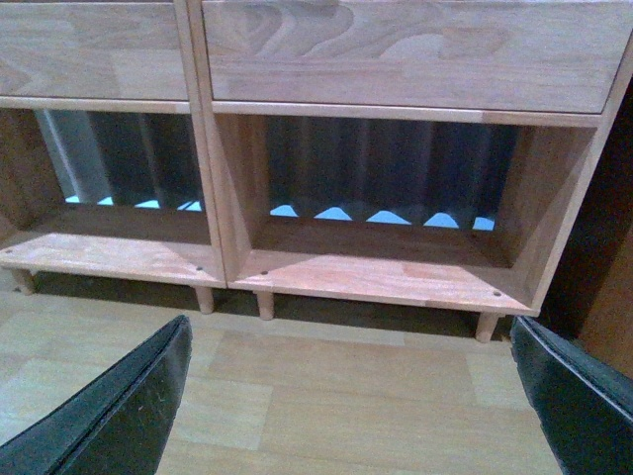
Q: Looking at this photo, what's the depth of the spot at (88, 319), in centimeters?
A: It's about 82.9 cm away.
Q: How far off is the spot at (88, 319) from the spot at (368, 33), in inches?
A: 30.4 in or so.
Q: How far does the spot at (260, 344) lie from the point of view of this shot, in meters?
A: It's about 0.789 m away.
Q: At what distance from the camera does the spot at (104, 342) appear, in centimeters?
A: 78.3 cm from the camera.
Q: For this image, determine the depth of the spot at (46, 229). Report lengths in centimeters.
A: About 94.6 cm.
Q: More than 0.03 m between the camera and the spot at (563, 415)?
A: Yes
